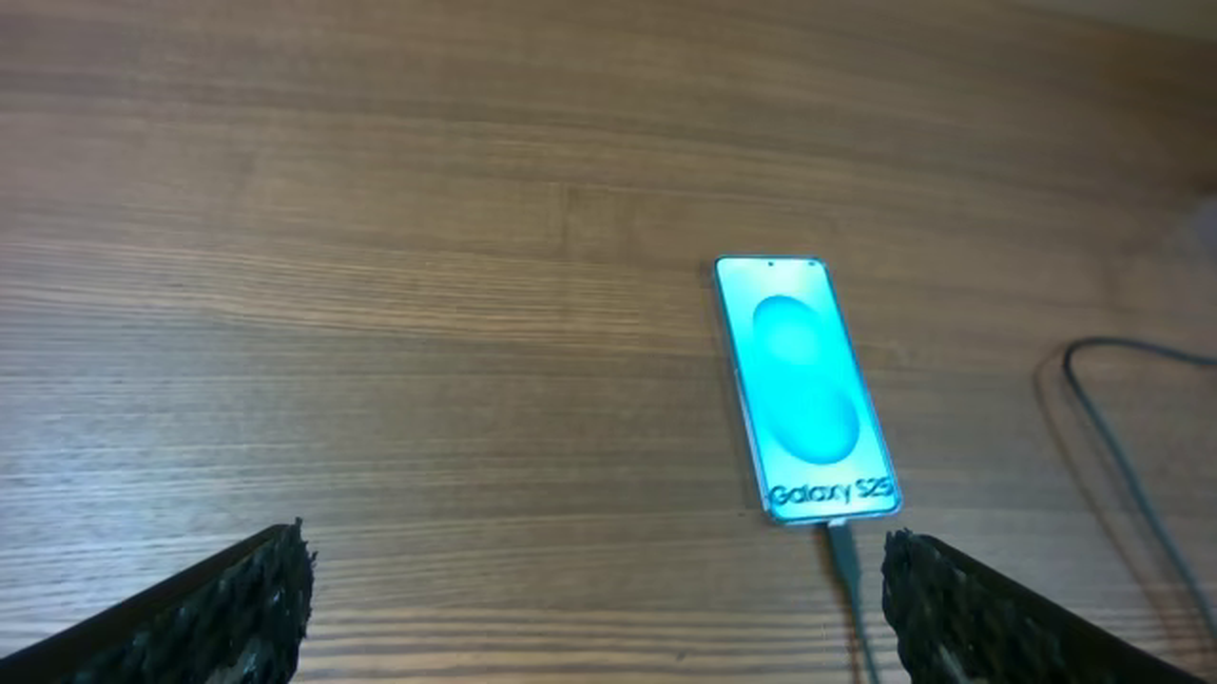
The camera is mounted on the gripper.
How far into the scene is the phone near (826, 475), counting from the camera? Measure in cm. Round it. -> It's 29 centimeters away.
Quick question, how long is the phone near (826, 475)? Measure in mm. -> Estimated 145 millimeters.
